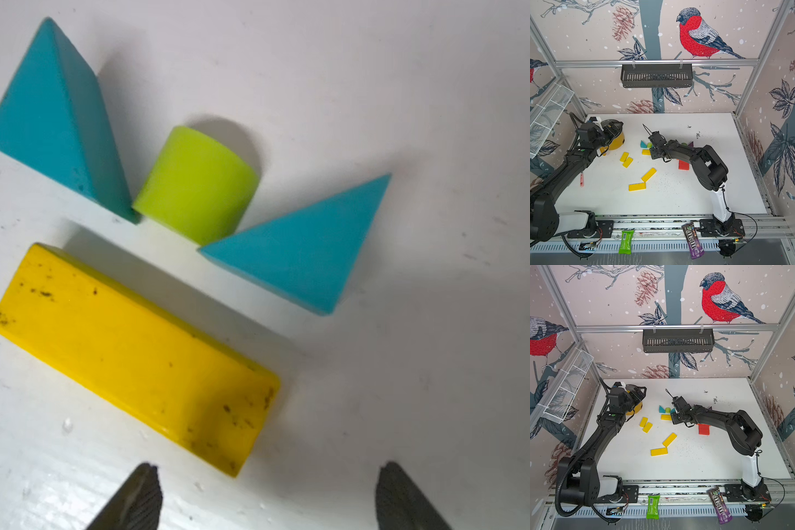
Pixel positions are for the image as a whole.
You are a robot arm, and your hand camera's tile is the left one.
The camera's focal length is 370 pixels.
If I'm the end effector, what's the offset to the lime-green block at column 198, row 182 from my fingertips? Roughly is fine. Reply in plain English.
Answer: 0.02 m left, 0.06 m up and 0.05 m forward to reach the lime-green block at column 198, row 182.
Does the yellow bar at column 138, row 357 lie left or right of the jaws? Reply in plain English.
Answer: I'd say left.
Should the arm shift up or down, in the image from its camera, to be aimed at the yellow bar at column 138, row 357? Reply in plain English.
Answer: It's up.
Approach-axis distance from fingertips to the yellow bar at column 138, row 357, please. Roughly is fine. Reply in plain English.
Answer: Around 0.03 m to go.
